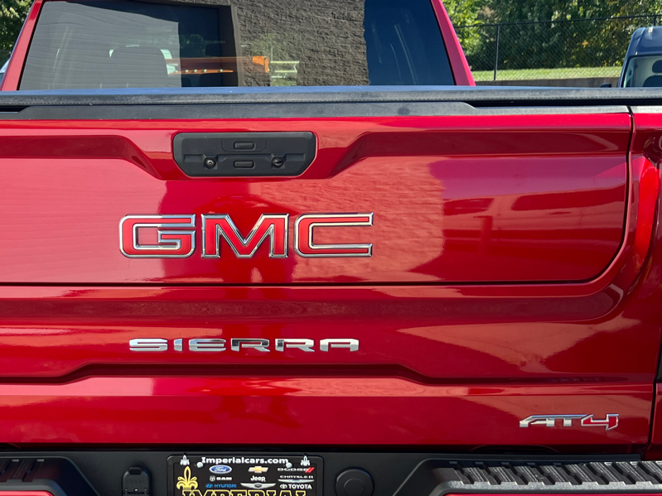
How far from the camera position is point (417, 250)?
7.30 feet

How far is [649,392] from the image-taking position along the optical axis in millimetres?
2344

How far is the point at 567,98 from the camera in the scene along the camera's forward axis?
225cm

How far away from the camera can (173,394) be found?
223 centimetres

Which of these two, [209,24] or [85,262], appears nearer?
[85,262]

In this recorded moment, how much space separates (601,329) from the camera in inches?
90.4

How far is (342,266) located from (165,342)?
46 centimetres

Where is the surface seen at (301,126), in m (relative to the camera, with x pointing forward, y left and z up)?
(2.19, 0.07, 0.28)

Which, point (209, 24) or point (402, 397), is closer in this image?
point (402, 397)

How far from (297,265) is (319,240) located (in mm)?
77

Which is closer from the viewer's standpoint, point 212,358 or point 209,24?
point 212,358

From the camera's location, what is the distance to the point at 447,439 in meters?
2.32

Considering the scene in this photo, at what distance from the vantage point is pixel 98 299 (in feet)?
7.09

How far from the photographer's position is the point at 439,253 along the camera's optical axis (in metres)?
2.23

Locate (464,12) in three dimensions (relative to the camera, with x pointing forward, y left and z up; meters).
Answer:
(54.89, -7.28, 13.08)

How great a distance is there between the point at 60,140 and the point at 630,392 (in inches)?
58.2

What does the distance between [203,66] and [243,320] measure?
189cm

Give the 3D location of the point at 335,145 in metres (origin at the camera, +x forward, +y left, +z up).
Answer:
(2.19, -0.01, 0.23)

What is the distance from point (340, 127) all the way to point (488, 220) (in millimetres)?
404

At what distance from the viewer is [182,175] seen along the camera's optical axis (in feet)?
7.06

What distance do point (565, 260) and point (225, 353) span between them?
821mm
